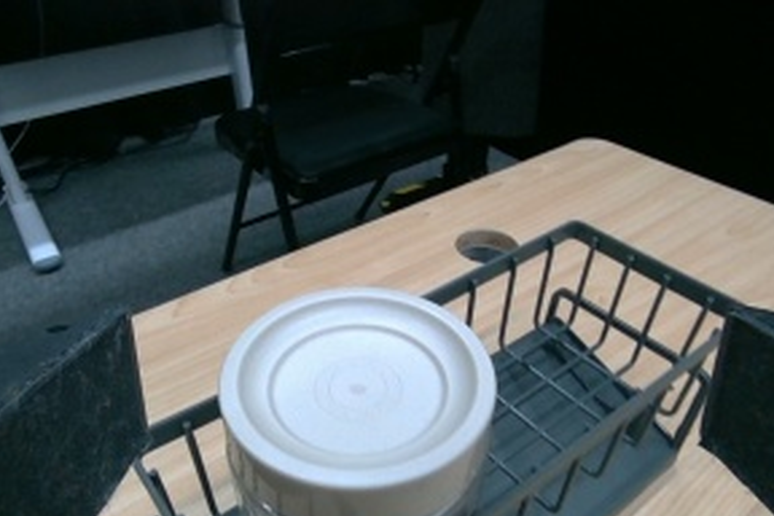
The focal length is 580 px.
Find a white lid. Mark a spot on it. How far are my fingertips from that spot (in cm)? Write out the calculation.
Where the fingertips would meet: pixel (429, 356), depth: about 11.2 cm
White lid: pixel (358, 374), depth: about 17.4 cm
Ahead = object depth - fingertip depth = 17.4 - 11.2 = 6.2 cm
Right of the fingertips: about -1.5 cm
Down from the fingertips: about 0.9 cm
Total distance = sqrt(ahead^2 + right^2 + down^2) = sqrt(6.2^2 + (-1.5)^2 + 0.9^2) = 6.4 cm
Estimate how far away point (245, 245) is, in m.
1.558
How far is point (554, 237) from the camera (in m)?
0.284
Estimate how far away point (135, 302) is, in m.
1.387
